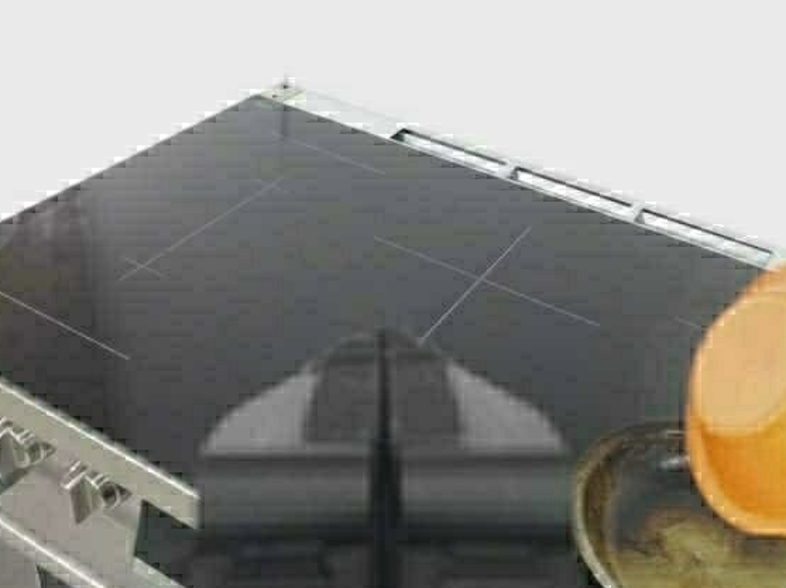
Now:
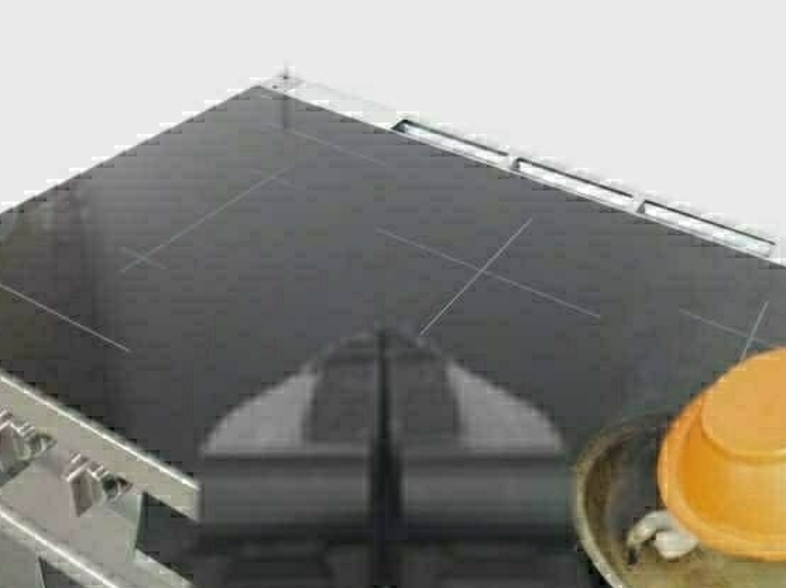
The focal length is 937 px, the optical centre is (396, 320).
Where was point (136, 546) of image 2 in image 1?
[135, 555]
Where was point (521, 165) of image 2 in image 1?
[521, 175]
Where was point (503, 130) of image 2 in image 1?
[506, 142]
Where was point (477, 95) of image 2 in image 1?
[478, 105]
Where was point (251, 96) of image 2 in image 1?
[251, 107]
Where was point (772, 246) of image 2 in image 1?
[771, 255]
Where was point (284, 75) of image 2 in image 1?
[284, 85]
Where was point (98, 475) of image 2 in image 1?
[96, 483]
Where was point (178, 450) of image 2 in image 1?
[178, 462]
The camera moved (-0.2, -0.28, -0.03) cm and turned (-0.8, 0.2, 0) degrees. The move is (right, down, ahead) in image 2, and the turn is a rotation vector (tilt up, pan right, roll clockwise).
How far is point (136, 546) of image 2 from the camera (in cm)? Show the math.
In image 1: (135, 555)
Lens distortion: small
Without the rotation = (135, 555) rotated by (0.8, -0.2, 0) degrees = (132, 541)
Disparity in y = 541 - 546 = -5 px, too small to triangulate
Depth ~ 61.9 cm
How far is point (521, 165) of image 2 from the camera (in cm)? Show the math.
In image 1: (521, 175)
Lens distortion: small
Without the rotation = (521, 175) rotated by (0.8, -0.2, 0) degrees = (518, 162)
Disparity in x = 518 - 521 = -3 px, too small to triangulate
Depth ~ 96.5 cm
